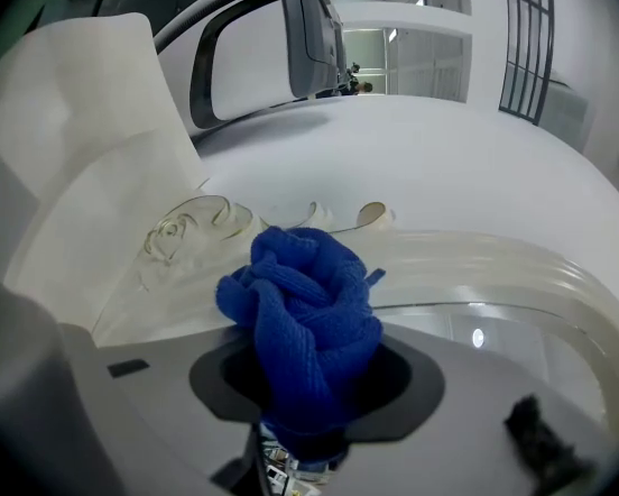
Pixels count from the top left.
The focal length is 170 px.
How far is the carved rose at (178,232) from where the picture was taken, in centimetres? About 15.9 cm.
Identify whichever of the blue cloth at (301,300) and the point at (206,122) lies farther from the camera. The more distant is the point at (206,122).
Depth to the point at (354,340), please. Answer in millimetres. 71 mm, roughly.
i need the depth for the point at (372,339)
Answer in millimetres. 72 mm, roughly.
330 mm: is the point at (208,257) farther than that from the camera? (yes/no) no
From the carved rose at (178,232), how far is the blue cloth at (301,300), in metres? It comes to 0.161 m.
